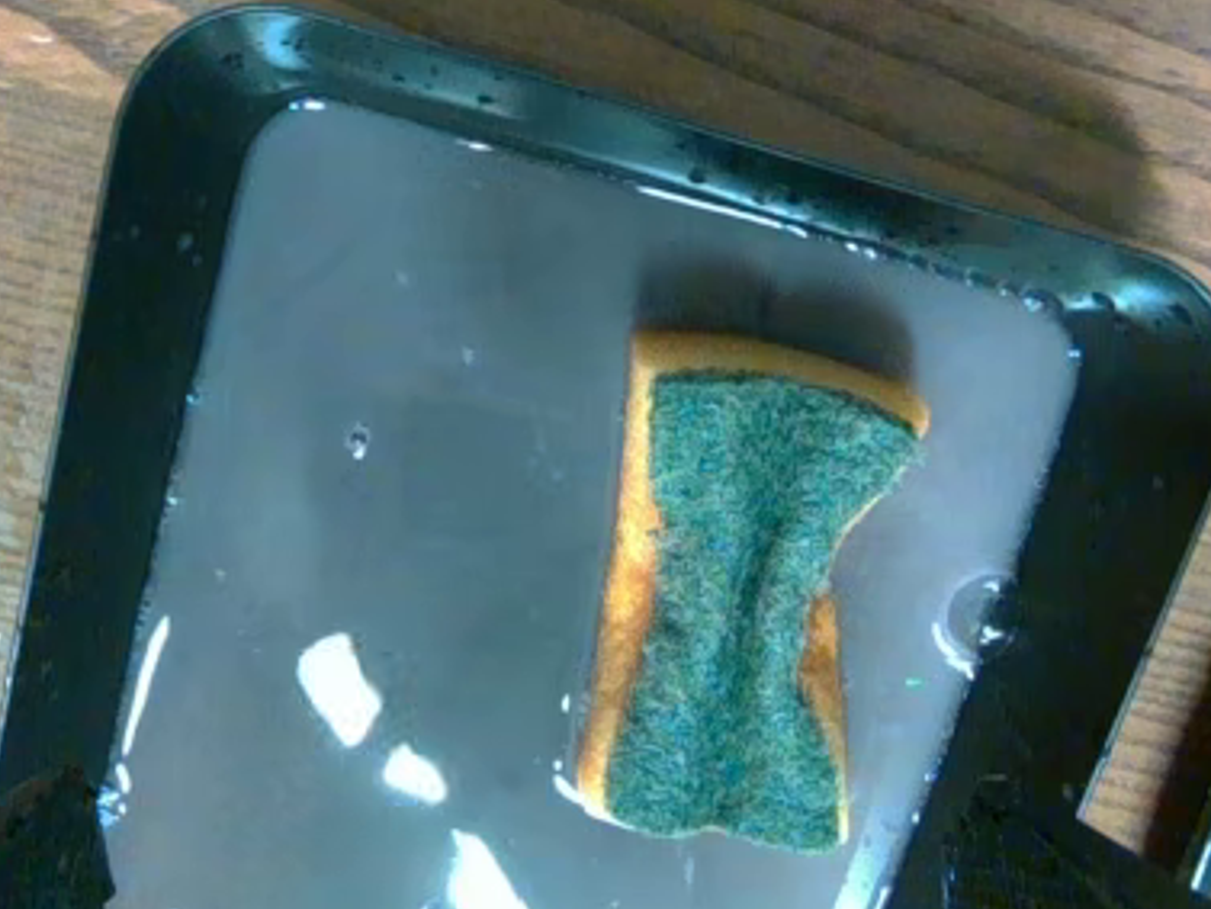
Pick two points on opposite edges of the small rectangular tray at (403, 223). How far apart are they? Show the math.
Physical span ≈ 18.9 cm
Edges: (51, 492), (1119, 706)
Span in pixels = sqrt((1119 - 51)^2 + (706 - 492)^2) = 1089 px
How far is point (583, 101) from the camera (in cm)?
17.0
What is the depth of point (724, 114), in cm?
20.2
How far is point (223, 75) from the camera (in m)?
0.180
